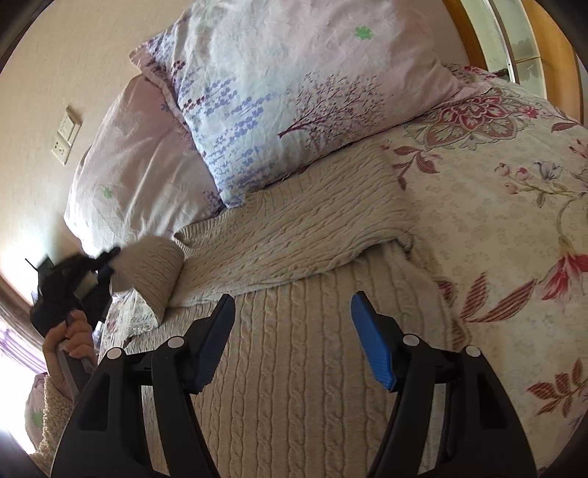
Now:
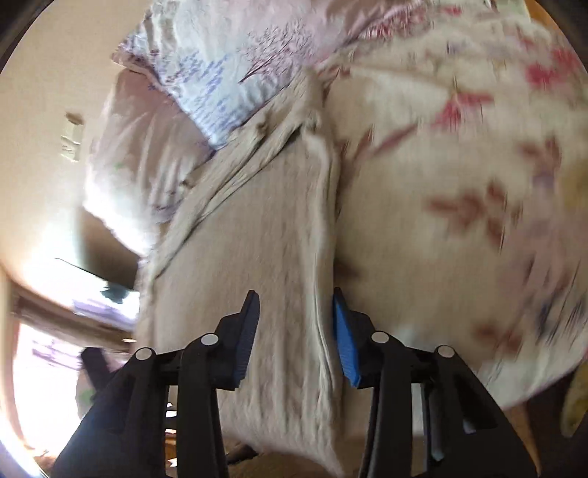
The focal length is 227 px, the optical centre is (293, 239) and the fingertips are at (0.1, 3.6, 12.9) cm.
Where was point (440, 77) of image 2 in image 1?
[545, 212]
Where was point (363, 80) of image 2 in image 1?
[455, 187]
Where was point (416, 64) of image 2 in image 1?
[515, 186]
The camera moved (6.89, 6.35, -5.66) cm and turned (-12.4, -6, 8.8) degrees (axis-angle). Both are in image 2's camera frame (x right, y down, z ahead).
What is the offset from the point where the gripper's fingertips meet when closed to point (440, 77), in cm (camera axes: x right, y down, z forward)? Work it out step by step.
Same point in image 1: (545, 212)
Lens distortion: too large to triangulate
Depth by eye ≈ 11.2 cm
Right of the camera ≈ 11.2 cm
Down from the camera ≈ -12.4 cm
From the fingertips = (right, down, depth) − fingertips = (11.2, -12.4, 11.2) − (0.1, 3.6, 12.9) = (11.1, -16.0, -1.7) cm
Is that point where the fingertips would close? no
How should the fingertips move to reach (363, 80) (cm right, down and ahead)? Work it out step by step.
Same point in image 1: (455, 187)
Lens distortion: too large to triangulate
Depth by eye ≈ 17.8 cm
Right of the camera ≈ 7.0 cm
Down from the camera ≈ -15.8 cm
From the fingertips = (right, down, depth) − fingertips = (7.0, -15.8, 17.8) − (0.1, 3.6, 12.9) = (6.9, -19.4, 4.9) cm
Is that point where the fingertips would close? no
